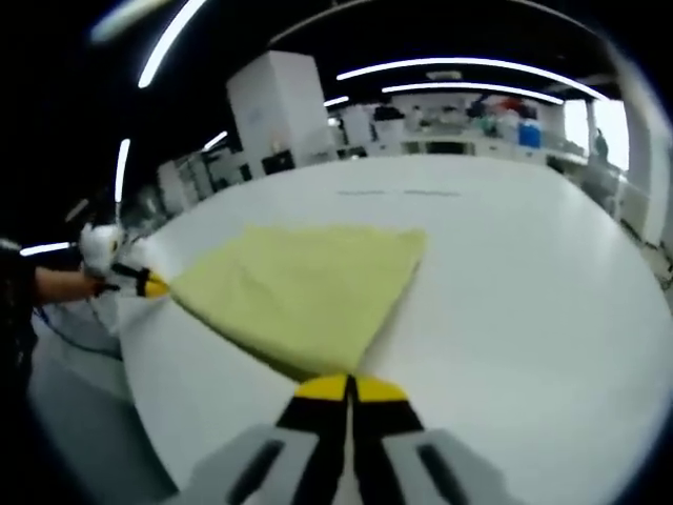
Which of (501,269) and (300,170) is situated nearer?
(501,269)

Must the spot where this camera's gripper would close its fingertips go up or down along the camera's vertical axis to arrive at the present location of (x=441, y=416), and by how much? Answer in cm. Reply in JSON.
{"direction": "down", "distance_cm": 3.2}

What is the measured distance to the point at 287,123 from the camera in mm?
2292

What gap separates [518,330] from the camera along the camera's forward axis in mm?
127

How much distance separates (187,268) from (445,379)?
458 mm

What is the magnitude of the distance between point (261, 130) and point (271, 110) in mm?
338

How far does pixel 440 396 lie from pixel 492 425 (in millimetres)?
42

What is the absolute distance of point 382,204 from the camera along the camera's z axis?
40.3 centimetres

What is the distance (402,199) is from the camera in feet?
1.341

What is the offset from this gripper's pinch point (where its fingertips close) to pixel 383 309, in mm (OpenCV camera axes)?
(19, -23, 49)

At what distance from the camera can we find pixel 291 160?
2.468 m

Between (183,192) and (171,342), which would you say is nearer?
(171,342)

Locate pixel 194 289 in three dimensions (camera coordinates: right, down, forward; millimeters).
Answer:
(-236, 30, 286)

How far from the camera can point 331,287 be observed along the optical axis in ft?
0.704

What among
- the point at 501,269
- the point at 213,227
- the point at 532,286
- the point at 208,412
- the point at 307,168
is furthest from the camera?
the point at 307,168

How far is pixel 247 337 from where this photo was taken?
0.187 metres

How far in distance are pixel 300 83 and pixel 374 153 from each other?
173.3 cm

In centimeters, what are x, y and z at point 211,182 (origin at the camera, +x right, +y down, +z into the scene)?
(-345.2, -227.8, 464.0)

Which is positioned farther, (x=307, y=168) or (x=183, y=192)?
(x=183, y=192)

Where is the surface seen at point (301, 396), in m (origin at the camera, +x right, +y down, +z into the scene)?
(-0.020, 0.057, 0.088)

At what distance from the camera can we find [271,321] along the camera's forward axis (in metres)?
0.195

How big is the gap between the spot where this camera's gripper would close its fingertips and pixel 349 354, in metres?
0.017

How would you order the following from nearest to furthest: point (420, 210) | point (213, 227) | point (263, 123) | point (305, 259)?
point (305, 259) → point (420, 210) → point (213, 227) → point (263, 123)

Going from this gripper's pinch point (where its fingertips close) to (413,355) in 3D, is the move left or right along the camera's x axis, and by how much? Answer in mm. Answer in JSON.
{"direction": "right", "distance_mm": 37}

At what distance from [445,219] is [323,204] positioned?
0.907 ft

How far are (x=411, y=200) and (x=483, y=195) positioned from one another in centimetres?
15.0

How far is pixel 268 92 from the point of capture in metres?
2.100
